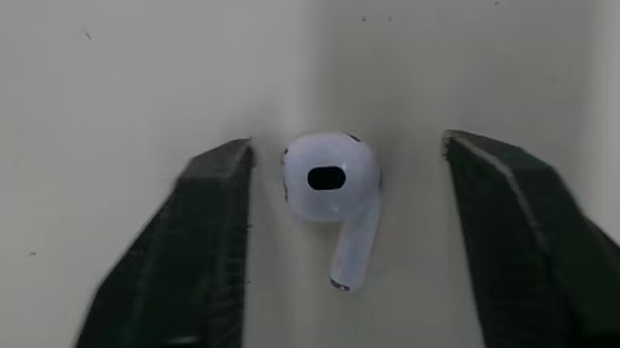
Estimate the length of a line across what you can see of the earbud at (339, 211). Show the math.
Actual span ~ 1.6 cm
Edge pixels: (291, 211), (380, 211)
Span in pixels = 380 - 291 = 89 px
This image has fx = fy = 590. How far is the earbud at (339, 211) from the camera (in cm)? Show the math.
Distance from the camera = focal length * actual span / span in pixels = 590 * 1.6 / 89 = 10.6 cm
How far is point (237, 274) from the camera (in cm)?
7.8
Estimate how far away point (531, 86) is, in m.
0.10
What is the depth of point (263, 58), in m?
0.10
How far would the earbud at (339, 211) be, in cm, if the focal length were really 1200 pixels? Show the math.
Distance from the camera = focal length * actual span / span in pixels = 1200 * 1.6 / 89 = 21.6 cm
